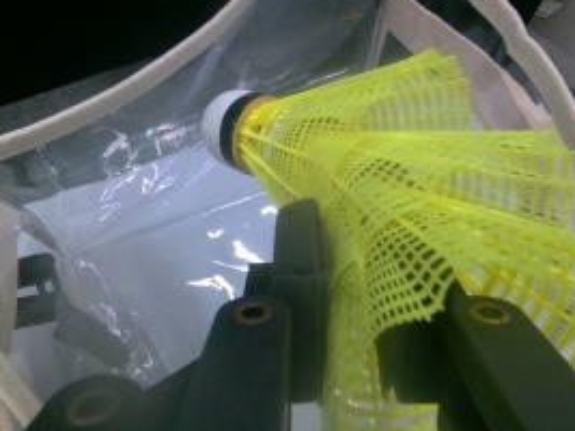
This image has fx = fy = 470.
The range from the camera to the spot at pixel 558,63 is 1564 mm.
The estimated distance from the spot at pixel 74,35 to the spot at pixel 186,240 is 820 mm.
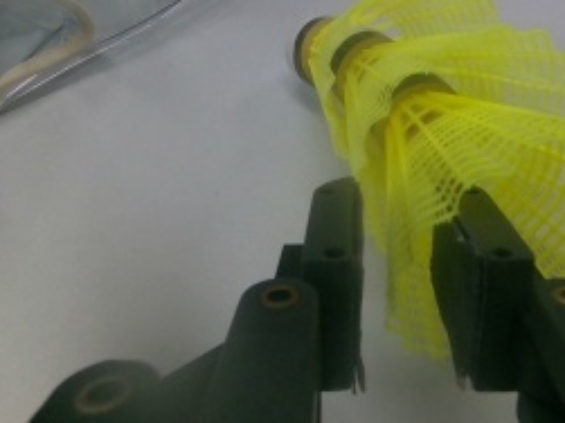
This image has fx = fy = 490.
The range from the camera to the spot at pixel 250,57 is 221 mm.
The estimated distance from the spot at pixel 235,257 to the spot at pixel 338,331 is 86 mm.
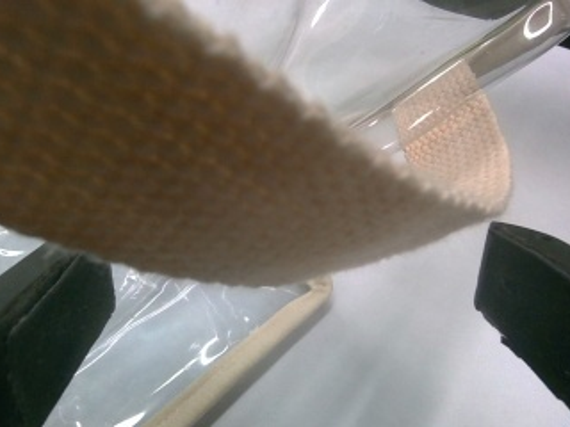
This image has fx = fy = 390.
The range from the camera to the spot at pixel 346,353 is 158 mm.
The estimated distance from the spot at pixel 517,109 to the spot at pixel 528,116 is 11 mm.
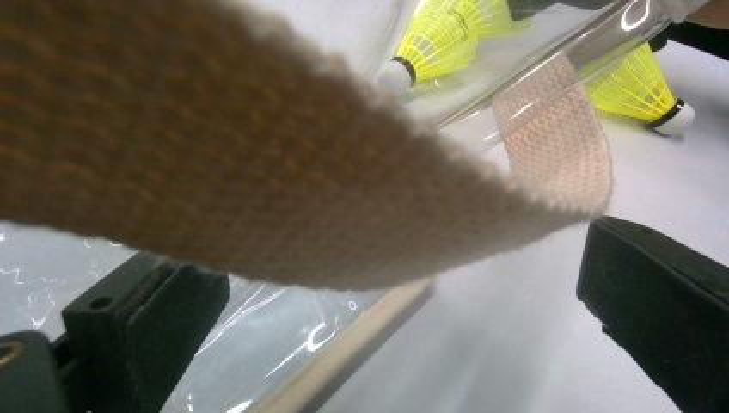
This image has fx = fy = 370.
The range from the camera to the spot at pixel 549,169 is 88 mm.
The estimated distance from the spot at pixel 549,169 to the spot at pixel 399,78 is 199 mm.
